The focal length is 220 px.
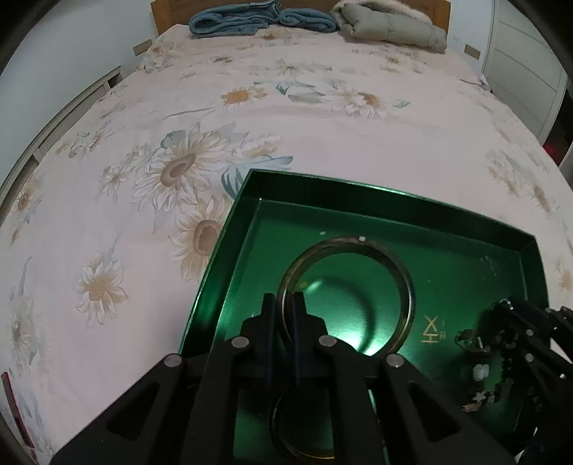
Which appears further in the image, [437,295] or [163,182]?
[163,182]

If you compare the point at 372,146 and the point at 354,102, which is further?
the point at 354,102

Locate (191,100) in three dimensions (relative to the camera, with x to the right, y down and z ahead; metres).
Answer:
(-0.173, -0.265, 0.326)

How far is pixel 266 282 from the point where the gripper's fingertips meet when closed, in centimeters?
2.1

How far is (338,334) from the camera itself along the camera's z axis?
0.408 ft

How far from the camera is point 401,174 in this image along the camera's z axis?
0.617 ft

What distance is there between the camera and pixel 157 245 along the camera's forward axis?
0.167 metres

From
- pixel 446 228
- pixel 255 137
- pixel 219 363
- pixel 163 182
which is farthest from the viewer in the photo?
pixel 255 137

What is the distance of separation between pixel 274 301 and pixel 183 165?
19.3cm

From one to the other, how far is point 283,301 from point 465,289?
14.7 cm

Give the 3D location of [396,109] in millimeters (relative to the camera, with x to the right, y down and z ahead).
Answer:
(173, -202, 260)

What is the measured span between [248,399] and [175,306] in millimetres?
81

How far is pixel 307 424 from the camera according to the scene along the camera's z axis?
3.73 inches

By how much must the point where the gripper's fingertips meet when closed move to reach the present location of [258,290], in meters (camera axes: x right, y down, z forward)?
(-0.017, -0.002, 0.013)

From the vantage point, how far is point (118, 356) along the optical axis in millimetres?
118

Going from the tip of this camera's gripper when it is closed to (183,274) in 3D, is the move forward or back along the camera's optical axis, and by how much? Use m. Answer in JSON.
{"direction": "forward", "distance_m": 0.021}

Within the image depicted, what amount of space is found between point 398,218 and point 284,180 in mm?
94

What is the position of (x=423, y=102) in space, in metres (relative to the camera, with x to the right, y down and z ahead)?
(0.257, -0.255, 0.283)

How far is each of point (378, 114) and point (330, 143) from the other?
114 millimetres

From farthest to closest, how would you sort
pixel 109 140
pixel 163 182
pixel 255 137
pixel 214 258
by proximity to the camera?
pixel 109 140, pixel 255 137, pixel 163 182, pixel 214 258

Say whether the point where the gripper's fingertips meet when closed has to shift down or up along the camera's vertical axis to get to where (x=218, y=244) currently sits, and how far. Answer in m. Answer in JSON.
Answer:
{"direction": "up", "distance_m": 0.033}

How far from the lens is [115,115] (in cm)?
38.8

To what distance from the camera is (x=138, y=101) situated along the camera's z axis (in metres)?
0.408

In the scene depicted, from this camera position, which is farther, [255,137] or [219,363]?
[255,137]

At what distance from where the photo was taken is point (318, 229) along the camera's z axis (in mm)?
164

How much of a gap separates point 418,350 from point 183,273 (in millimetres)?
175

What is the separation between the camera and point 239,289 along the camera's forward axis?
5.70 inches
